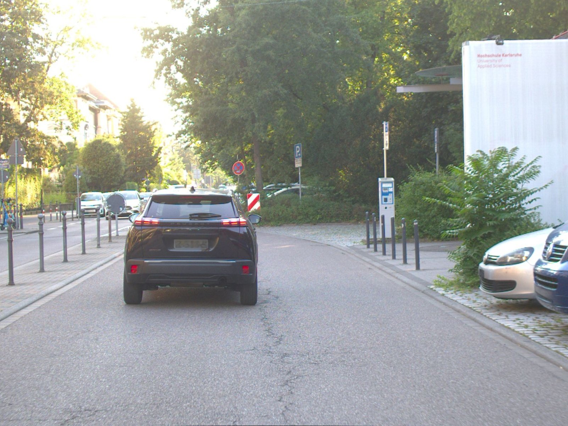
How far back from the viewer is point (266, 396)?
9030 mm

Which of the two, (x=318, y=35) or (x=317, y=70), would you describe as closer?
(x=318, y=35)

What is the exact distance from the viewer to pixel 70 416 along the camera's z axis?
325 inches

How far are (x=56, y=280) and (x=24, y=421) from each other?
11.6 m

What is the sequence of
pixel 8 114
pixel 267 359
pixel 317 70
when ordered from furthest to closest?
pixel 8 114, pixel 317 70, pixel 267 359

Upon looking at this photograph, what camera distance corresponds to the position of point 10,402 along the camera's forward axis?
864 cm

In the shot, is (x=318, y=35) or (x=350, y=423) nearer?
(x=350, y=423)

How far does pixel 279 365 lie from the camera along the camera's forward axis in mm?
10613

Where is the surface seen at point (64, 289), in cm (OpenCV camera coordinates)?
(-325, 112, 1798)

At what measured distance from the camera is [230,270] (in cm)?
1497

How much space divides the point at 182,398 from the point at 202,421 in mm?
833

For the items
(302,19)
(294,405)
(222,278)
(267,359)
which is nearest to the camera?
(294,405)

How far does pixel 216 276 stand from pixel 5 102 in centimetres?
6598

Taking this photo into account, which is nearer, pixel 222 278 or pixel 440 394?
pixel 440 394

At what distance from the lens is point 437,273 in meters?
21.7

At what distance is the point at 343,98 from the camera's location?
60060mm

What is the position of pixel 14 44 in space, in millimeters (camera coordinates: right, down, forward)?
(-17295, -10740, 77716)

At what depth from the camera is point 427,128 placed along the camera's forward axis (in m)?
49.0

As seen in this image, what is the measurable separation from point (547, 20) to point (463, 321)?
19.7 metres

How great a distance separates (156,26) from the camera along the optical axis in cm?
5192

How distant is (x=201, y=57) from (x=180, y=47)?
137cm

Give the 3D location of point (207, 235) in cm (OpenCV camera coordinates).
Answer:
(-95, 27, 1498)

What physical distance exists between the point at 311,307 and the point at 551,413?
755cm
